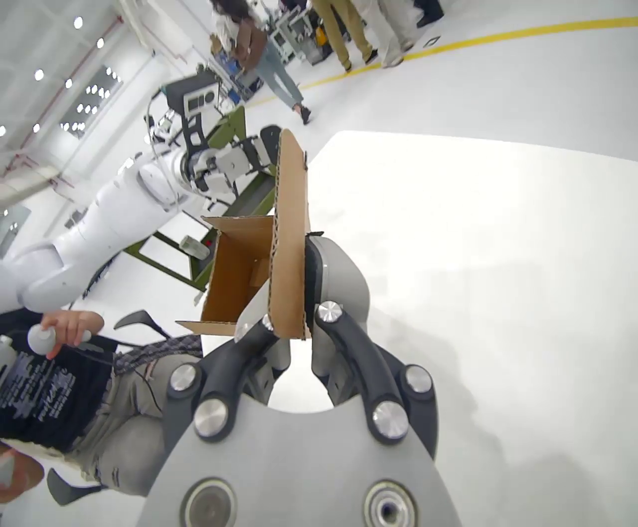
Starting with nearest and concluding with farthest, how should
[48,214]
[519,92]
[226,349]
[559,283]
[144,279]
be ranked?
1. [226,349]
2. [559,283]
3. [519,92]
4. [144,279]
5. [48,214]

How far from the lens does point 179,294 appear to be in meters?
2.414

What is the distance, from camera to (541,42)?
3.533ft

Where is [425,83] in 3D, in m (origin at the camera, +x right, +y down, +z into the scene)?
(0.801, -1.207, 1.534)

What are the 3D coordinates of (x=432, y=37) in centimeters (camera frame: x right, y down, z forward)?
(101.7, -182.1, 176.9)

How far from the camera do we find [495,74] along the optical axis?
1.183 m

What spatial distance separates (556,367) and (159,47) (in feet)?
23.922

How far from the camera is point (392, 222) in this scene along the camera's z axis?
355 millimetres

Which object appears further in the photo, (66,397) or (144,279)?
(144,279)

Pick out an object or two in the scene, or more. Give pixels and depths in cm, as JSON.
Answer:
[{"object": "panel", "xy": [289, 240], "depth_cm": 10.0}]

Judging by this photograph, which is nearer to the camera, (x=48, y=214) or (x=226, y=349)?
(x=226, y=349)

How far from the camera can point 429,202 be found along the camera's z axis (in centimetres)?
32.8

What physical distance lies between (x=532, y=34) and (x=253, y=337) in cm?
214.0

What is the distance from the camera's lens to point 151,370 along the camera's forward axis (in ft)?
2.277

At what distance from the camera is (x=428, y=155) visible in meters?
0.373

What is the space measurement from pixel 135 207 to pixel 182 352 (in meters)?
0.561

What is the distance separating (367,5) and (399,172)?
228.6 centimetres

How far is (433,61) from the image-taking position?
1.594 m
